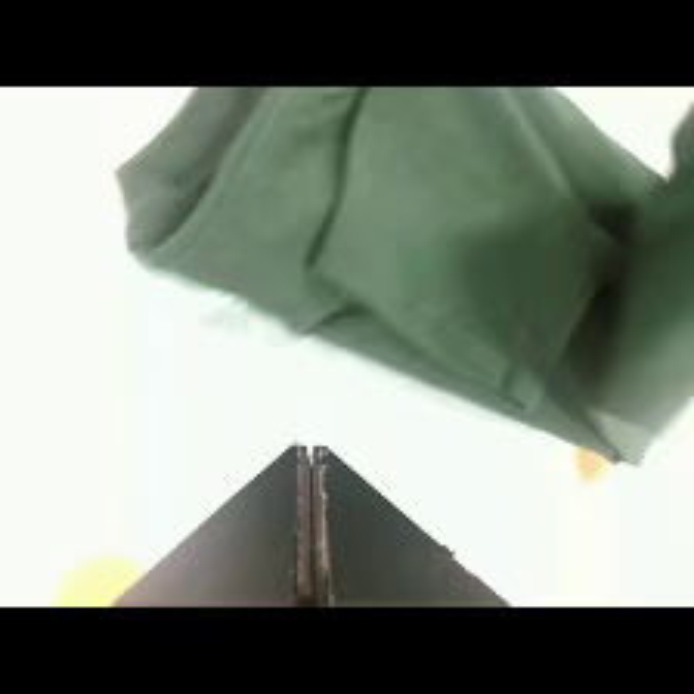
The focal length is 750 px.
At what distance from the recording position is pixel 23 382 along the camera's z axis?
26.3 centimetres

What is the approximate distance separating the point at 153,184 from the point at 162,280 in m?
0.037

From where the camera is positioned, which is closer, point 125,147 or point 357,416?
point 125,147

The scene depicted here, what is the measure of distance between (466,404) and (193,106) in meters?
0.201

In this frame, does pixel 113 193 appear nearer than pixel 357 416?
Yes

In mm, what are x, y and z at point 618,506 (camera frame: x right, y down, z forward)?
(188, 94, 476)

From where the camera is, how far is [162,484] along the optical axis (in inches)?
11.67

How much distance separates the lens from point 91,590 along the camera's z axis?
0.283m

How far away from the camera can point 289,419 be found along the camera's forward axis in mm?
329

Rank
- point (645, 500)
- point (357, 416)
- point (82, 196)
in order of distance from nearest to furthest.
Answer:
point (82, 196) < point (357, 416) < point (645, 500)

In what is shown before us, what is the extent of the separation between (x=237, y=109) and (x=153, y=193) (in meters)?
0.048

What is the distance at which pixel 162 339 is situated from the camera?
11.49 inches

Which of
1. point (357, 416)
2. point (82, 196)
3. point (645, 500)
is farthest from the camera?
point (645, 500)

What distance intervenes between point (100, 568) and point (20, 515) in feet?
0.125

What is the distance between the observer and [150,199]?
0.931 ft

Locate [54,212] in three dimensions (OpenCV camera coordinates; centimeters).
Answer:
(-9.6, -5.2, 26.5)

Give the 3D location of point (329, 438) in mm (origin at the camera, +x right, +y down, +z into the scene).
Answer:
(3, 36, 342)

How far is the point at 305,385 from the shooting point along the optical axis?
33.2 centimetres

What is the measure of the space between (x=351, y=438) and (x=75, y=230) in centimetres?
15.5

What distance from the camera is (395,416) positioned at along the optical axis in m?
0.363

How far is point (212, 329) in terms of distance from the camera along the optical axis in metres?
0.304

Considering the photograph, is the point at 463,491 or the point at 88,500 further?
the point at 463,491

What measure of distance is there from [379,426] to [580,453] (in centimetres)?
16.0
